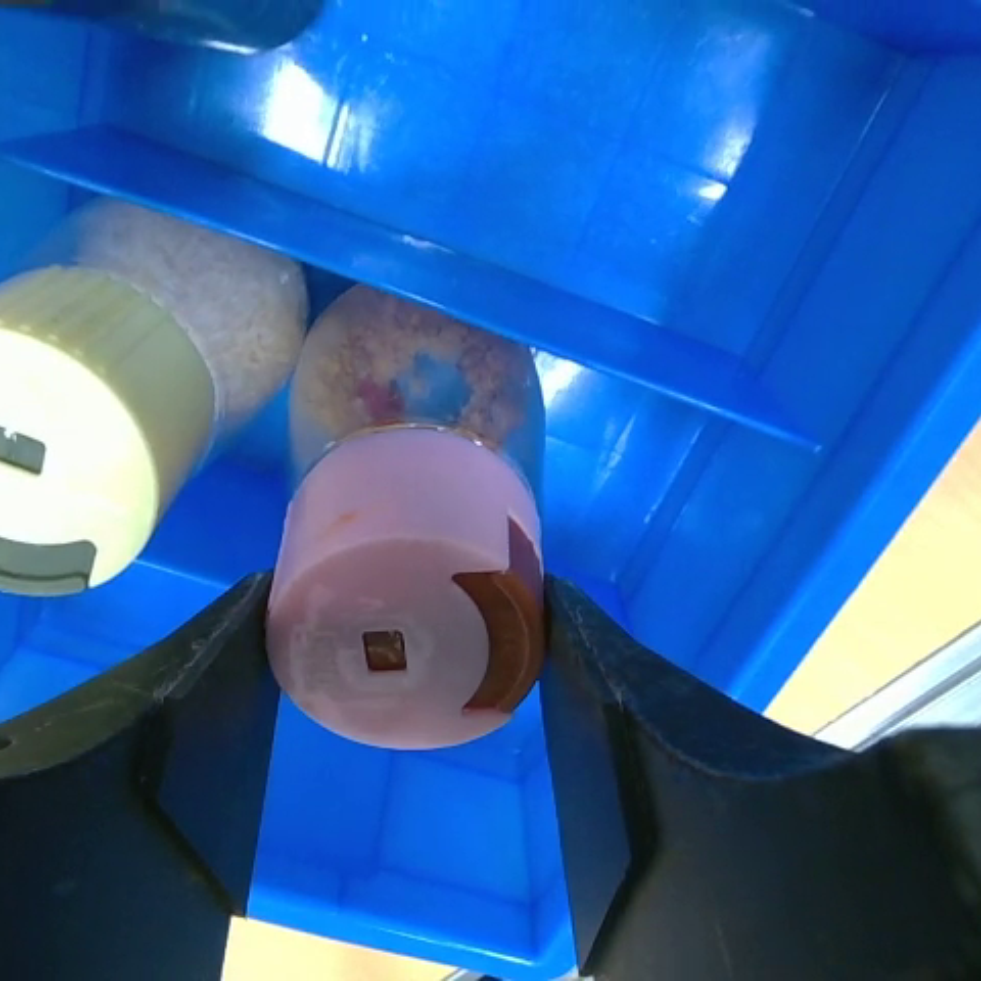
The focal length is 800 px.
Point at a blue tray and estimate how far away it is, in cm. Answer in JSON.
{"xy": [779, 234], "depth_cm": 20.5}
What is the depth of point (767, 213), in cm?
20.3
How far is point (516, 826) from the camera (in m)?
0.266
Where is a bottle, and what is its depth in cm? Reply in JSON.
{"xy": [407, 624], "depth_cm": 12.2}
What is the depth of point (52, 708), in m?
0.086
